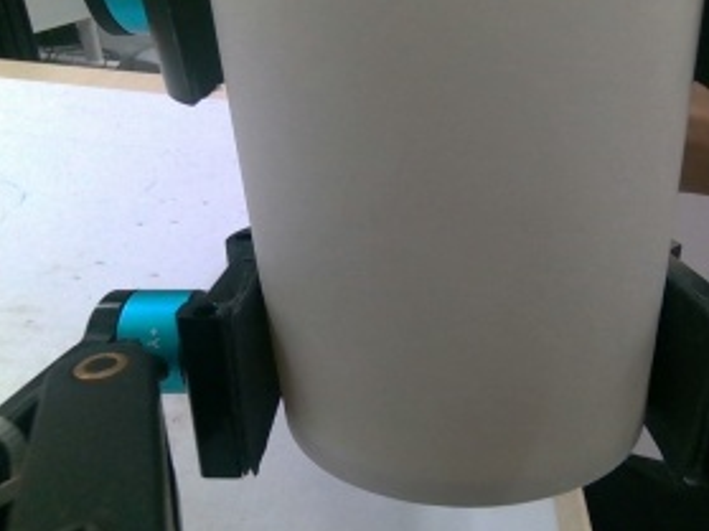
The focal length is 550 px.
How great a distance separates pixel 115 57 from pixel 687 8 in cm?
296.3

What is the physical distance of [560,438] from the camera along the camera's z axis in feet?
0.229

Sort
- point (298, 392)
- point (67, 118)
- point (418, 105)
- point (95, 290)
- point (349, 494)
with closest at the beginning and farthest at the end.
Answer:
point (418, 105) < point (298, 392) < point (349, 494) < point (95, 290) < point (67, 118)

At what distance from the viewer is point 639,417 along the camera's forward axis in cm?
7.6

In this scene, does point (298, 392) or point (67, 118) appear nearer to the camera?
point (298, 392)

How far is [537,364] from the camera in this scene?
65 millimetres

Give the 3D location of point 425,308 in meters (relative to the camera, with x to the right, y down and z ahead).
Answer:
(0.008, 0.005, 0.063)

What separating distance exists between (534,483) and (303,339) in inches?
1.42

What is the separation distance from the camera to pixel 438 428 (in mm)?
69

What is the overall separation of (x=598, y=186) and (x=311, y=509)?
0.550ft

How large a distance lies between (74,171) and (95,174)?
0.051 feet

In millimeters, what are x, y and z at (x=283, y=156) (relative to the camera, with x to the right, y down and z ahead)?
(-8, -12, 64)

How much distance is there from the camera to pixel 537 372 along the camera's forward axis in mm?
65

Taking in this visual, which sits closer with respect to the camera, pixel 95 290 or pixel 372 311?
pixel 372 311

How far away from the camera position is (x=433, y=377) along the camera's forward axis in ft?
0.218

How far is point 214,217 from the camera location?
0.349 metres

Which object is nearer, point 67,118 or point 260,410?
point 260,410

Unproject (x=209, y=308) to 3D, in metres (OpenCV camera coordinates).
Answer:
(-0.019, 0.006, 0.075)

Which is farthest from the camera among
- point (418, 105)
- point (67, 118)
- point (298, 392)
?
point (67, 118)

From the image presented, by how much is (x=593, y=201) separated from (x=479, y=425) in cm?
3.1

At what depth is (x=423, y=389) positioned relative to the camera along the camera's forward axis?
0.067 m

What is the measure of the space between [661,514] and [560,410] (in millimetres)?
306

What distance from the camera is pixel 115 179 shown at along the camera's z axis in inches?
15.16
